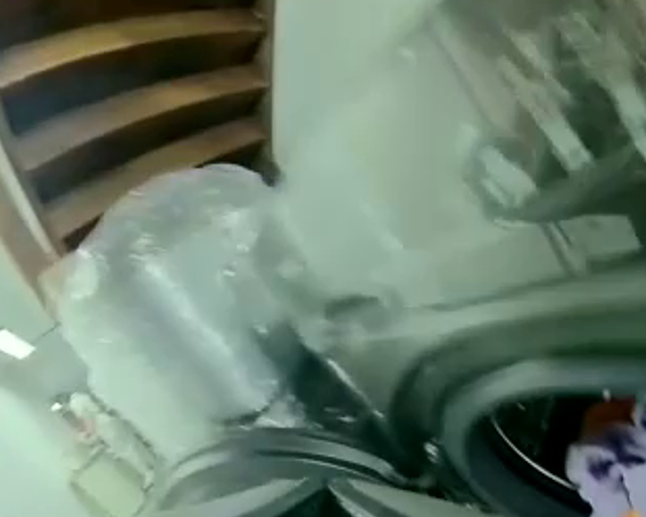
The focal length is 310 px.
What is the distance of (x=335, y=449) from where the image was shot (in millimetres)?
317

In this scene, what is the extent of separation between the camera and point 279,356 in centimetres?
51.0

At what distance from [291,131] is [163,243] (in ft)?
4.204

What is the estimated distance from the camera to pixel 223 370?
0.476m

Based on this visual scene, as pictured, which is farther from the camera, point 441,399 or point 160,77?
point 160,77

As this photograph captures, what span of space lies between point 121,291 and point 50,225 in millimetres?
836

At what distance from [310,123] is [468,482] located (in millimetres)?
1562

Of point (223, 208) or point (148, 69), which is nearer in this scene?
point (223, 208)

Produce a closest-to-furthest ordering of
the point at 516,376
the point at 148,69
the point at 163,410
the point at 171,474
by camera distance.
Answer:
the point at 516,376
the point at 171,474
the point at 163,410
the point at 148,69

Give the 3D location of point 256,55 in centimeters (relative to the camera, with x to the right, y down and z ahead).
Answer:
(-32.0, -100.6, 146.4)

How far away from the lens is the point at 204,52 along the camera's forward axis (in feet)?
4.056

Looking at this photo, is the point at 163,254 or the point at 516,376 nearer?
the point at 516,376

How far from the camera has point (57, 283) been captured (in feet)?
2.269

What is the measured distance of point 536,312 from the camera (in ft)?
0.456

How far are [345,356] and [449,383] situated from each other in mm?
101

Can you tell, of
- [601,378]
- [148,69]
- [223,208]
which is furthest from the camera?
[148,69]

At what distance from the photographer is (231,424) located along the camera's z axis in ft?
1.460

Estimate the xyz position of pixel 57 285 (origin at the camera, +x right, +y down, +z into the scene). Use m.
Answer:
(-0.697, 0.037, 0.690)

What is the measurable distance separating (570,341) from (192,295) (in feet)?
1.595

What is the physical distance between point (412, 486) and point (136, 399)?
50.8 centimetres

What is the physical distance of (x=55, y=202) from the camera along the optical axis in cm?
98.0

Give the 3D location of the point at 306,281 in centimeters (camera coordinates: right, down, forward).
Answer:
(-1.4, 1.9, 26.5)

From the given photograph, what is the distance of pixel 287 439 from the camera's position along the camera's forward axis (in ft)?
1.073
